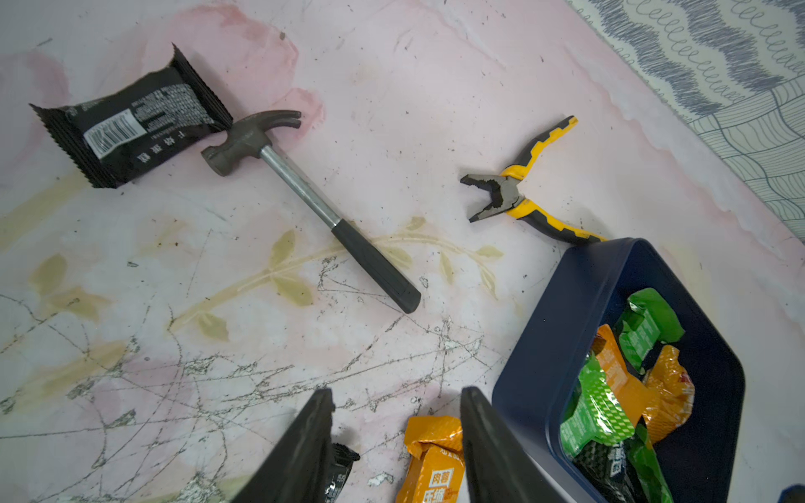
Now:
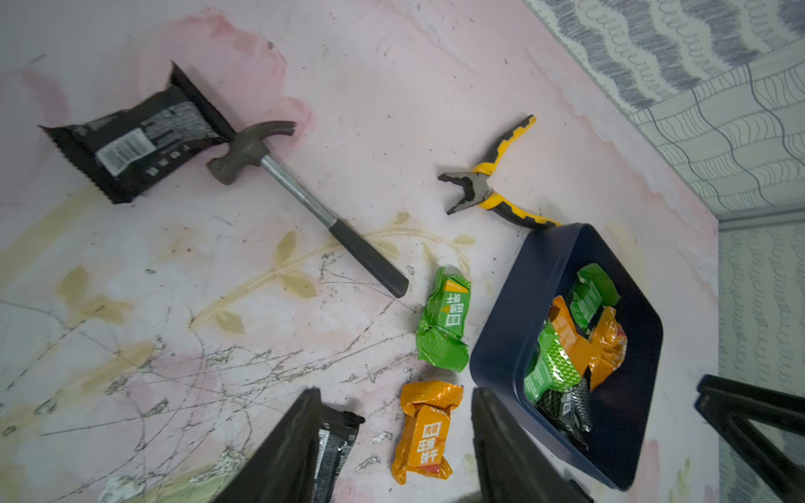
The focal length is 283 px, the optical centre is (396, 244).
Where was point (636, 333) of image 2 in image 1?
[707, 380]
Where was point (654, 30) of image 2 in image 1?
[722, 23]
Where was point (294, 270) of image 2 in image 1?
[290, 273]
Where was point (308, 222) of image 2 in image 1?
[310, 221]
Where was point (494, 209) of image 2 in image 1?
[526, 218]
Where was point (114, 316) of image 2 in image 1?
[88, 311]
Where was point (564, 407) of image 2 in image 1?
[612, 466]
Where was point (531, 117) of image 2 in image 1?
[571, 118]
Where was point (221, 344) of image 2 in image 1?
[201, 351]
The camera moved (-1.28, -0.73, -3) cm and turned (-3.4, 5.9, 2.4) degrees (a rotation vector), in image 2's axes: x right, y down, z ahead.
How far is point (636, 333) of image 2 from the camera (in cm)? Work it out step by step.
In image 1: (707, 380)
Lens distortion: small, but non-square pixels can throw off triangulation
Estimated depth ≈ 35.1 cm
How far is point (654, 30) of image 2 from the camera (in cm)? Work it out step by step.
In image 1: (722, 23)
Lens distortion: small, but non-square pixels can throw off triangulation
Estimated depth ≈ 39.6 cm
